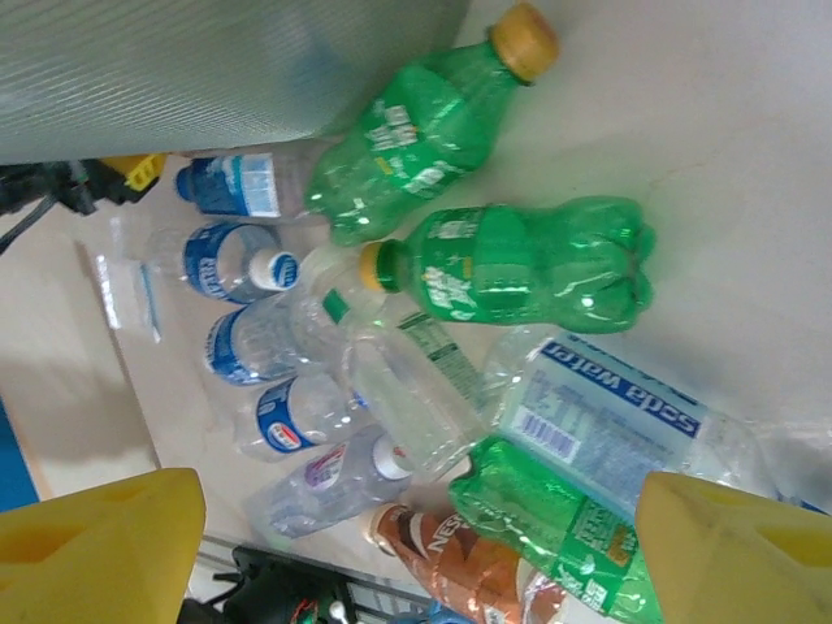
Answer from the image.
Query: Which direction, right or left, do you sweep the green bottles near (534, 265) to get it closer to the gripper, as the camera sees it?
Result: left
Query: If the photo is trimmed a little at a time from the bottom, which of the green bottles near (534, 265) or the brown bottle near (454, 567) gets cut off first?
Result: the brown bottle
